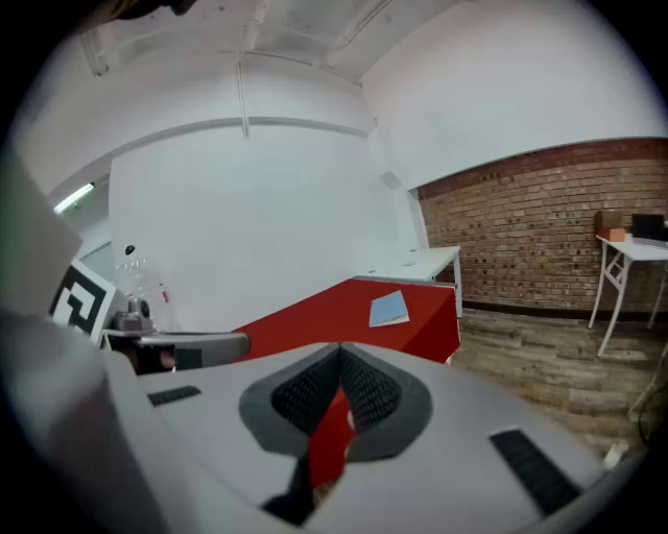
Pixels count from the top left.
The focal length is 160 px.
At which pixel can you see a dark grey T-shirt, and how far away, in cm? No dark grey T-shirt visible.
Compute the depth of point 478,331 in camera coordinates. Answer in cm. Around 112.5 centimeters.
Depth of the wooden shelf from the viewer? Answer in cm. Not visible.
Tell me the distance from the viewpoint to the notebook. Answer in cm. Around 61.7 centimeters.
